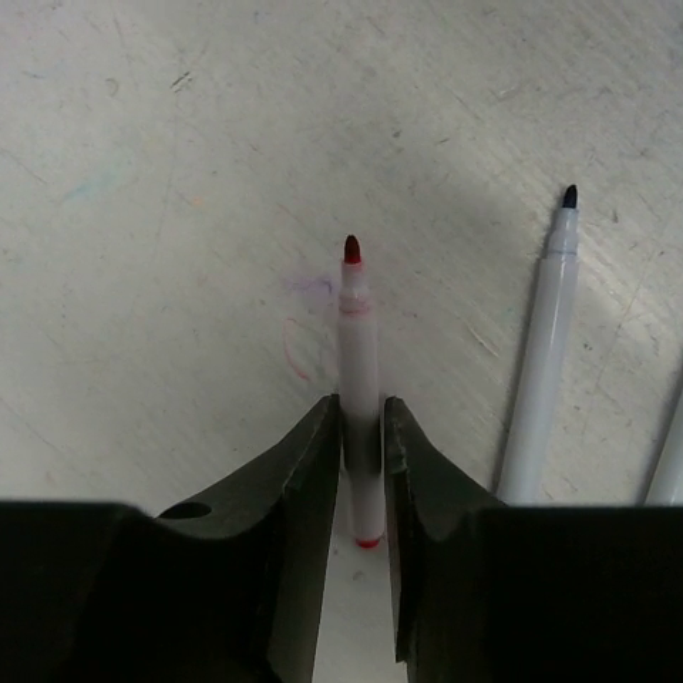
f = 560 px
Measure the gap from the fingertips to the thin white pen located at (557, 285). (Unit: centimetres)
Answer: 6.0 centimeters.
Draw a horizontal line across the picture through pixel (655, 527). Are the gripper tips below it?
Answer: No.
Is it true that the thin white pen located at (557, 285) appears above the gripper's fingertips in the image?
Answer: Yes.
